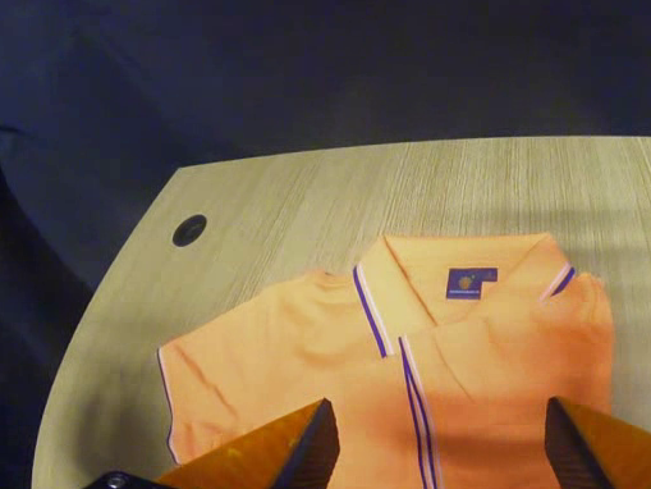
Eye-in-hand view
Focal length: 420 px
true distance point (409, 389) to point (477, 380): 5 centimeters
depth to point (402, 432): 26 centimeters
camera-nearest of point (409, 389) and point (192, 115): point (409, 389)
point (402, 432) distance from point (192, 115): 50 centimeters
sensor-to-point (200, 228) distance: 52 centimeters
